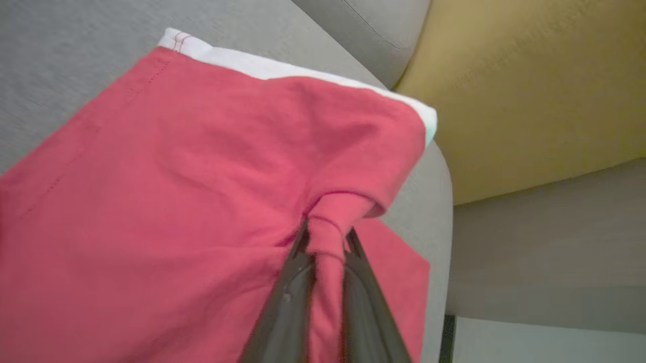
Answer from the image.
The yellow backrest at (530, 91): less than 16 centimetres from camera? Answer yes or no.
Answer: no
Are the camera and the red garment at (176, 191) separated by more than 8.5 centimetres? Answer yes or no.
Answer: yes
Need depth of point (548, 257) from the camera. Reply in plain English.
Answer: The depth of point (548, 257) is 42.4 centimetres.
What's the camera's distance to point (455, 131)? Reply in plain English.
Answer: From where the picture was taken, point (455, 131) is about 42.2 centimetres away.
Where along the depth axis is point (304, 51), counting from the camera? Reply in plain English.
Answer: Point (304, 51) has a depth from the camera of 27.0 centimetres.
